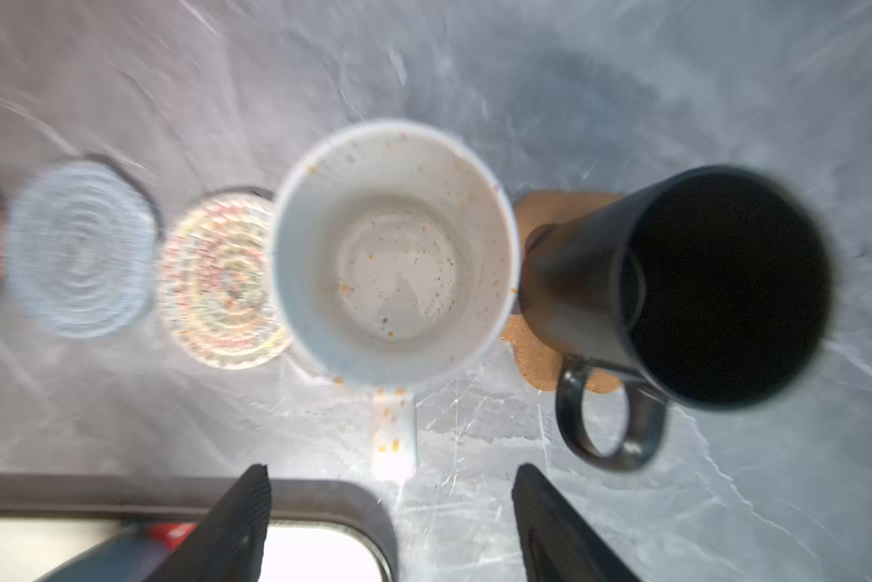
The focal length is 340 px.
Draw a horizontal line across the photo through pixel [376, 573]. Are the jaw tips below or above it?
above
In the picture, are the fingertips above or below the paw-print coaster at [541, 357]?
below
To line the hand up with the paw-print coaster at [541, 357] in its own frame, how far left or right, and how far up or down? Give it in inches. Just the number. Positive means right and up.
3.7, -1.8
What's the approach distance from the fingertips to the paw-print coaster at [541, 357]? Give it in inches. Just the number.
4.4
